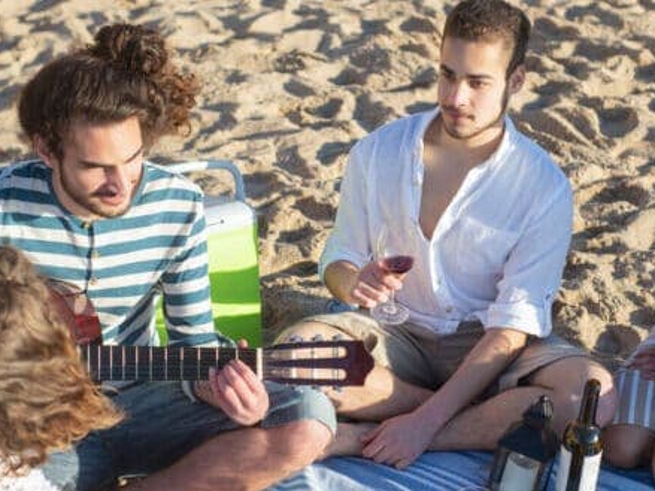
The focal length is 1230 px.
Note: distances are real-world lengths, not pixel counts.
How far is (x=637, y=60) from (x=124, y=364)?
4056 millimetres

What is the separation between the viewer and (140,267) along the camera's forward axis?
3.43 m

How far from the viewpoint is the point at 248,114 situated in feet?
19.5

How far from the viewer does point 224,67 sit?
6.42m

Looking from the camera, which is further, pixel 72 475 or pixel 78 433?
pixel 72 475

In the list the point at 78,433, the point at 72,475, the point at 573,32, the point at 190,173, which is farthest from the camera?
the point at 573,32

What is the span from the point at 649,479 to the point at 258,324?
4.64 ft

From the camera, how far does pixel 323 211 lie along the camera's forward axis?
5098 millimetres

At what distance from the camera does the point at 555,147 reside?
553 centimetres

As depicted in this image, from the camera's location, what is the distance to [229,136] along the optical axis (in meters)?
5.74

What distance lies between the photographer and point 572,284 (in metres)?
4.56

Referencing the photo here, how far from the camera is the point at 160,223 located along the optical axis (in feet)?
11.2

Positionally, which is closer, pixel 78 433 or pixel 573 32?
pixel 78 433

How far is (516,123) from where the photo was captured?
5.72m

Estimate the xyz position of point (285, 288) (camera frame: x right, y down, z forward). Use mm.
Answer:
(-155, 161, 4584)

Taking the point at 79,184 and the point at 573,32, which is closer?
the point at 79,184

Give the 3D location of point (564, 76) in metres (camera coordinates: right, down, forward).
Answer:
(1.20, -0.86, 6.19)

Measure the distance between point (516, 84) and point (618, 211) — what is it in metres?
1.55

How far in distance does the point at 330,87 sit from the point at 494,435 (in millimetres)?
2988

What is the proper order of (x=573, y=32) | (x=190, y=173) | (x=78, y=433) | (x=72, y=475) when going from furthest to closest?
(x=573, y=32)
(x=190, y=173)
(x=72, y=475)
(x=78, y=433)

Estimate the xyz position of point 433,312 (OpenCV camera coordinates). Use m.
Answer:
(0.32, 0.21, 3.76)

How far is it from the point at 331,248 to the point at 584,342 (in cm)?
104

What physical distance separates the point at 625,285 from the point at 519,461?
1.53m
